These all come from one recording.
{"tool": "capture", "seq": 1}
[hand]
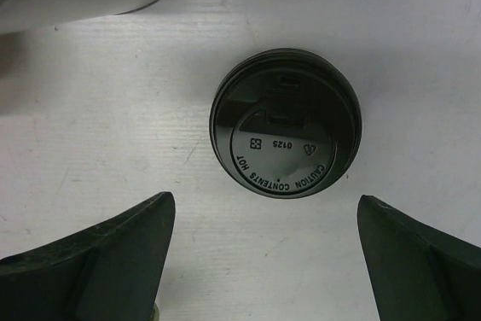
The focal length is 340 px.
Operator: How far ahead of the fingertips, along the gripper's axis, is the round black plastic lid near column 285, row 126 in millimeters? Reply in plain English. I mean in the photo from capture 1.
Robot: The fingertips would come level with the round black plastic lid near column 285, row 126 after a forward move of 50 mm.
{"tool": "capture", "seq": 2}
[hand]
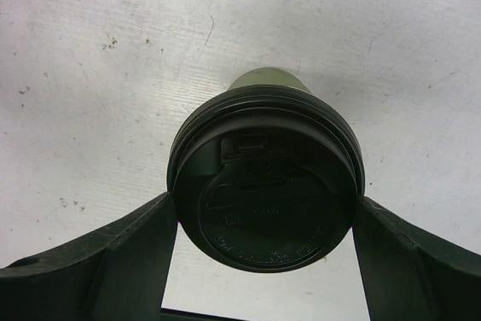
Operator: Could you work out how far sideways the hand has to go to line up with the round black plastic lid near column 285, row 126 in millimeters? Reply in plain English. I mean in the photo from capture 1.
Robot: The lateral offset of the round black plastic lid near column 285, row 126 from the gripper fingertips is 11 mm right.
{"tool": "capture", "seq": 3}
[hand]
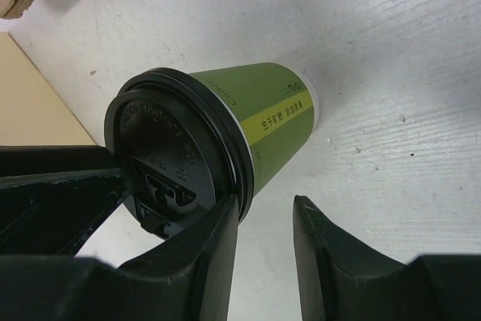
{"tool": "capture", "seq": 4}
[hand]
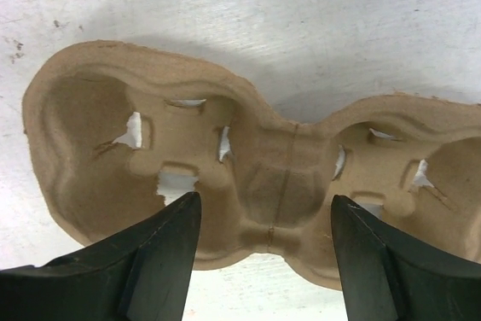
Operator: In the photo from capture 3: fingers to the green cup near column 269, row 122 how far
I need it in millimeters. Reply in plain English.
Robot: Measured from the fingertips, the green cup near column 269, row 122 is 41 mm away.
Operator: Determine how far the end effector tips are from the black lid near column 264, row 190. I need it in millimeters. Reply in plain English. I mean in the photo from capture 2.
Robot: Straight-line range from the fingertips to the black lid near column 264, row 190: 15 mm.
